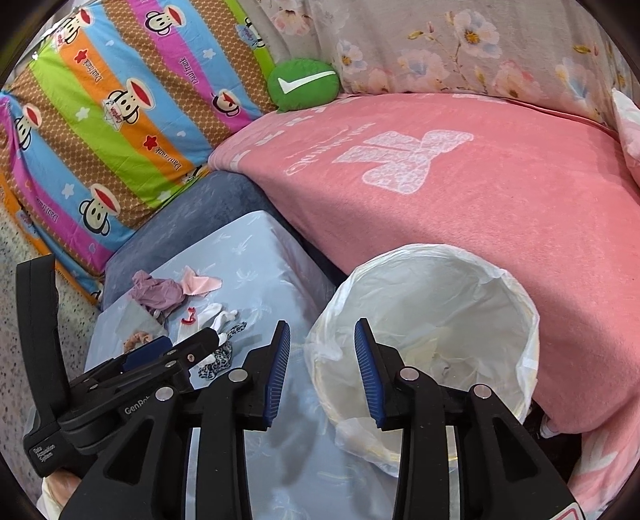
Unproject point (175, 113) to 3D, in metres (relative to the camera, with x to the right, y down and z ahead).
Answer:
(-0.615, -0.653, 0.755)

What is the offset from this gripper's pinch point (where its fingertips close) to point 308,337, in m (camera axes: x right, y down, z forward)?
(-0.016, 0.039, 0.138)

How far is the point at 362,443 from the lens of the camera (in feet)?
0.572

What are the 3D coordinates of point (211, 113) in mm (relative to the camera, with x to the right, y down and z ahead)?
(-495, -699, 868)

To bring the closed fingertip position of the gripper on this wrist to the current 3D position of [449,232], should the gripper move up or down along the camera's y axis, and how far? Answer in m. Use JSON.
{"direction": "up", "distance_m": 0.082}

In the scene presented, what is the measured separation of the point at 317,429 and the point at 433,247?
0.799 ft

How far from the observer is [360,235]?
424mm

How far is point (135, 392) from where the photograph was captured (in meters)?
0.085

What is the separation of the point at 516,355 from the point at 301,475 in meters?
0.259

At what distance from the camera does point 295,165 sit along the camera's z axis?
529 mm

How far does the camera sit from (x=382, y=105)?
66.7 centimetres

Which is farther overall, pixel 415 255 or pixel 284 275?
pixel 284 275

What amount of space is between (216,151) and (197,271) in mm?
781

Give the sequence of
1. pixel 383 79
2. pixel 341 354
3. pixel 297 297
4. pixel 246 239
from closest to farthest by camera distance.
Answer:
pixel 341 354
pixel 297 297
pixel 246 239
pixel 383 79

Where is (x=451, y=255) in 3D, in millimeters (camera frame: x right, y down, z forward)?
(156, -17, 270)

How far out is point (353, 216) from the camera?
408 mm

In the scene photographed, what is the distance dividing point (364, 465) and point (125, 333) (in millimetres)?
400

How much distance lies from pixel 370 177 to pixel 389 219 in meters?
0.096

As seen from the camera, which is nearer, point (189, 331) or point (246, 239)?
point (189, 331)

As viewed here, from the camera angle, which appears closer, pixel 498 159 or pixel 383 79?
pixel 498 159

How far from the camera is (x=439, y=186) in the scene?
12.79 inches

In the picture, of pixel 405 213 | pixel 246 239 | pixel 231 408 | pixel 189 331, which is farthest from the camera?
pixel 246 239

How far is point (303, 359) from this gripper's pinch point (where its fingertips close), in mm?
155

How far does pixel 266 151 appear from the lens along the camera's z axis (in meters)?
0.685

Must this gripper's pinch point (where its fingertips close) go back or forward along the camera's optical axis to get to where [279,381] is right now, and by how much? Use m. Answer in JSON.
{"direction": "back", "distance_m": 0.039}

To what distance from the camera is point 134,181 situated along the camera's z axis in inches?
30.28

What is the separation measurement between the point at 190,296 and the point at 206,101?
3.029ft
